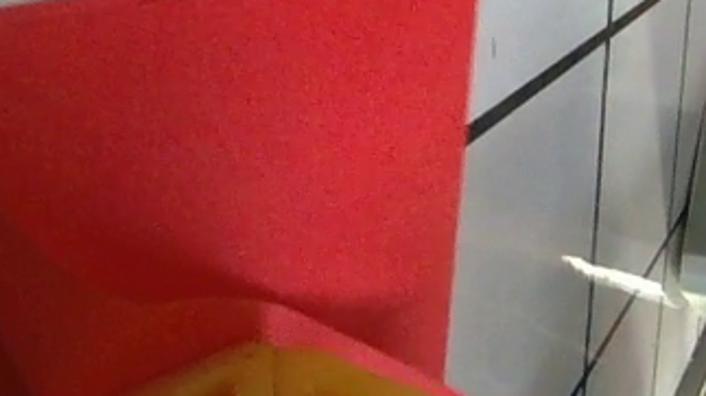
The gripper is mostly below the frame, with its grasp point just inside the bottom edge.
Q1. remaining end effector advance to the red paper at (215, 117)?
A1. 0.006 m

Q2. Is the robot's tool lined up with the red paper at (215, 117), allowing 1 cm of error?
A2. No

